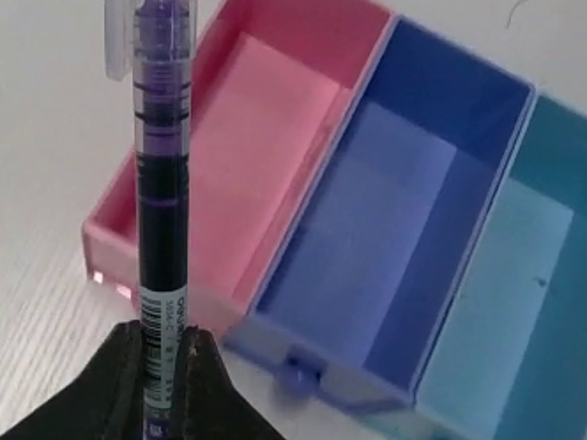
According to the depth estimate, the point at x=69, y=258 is 33.4cm from the camera.
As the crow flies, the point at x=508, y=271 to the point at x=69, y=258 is 23.3cm.
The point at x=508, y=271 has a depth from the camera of 39.3cm.
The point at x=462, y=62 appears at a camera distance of 35.0cm.
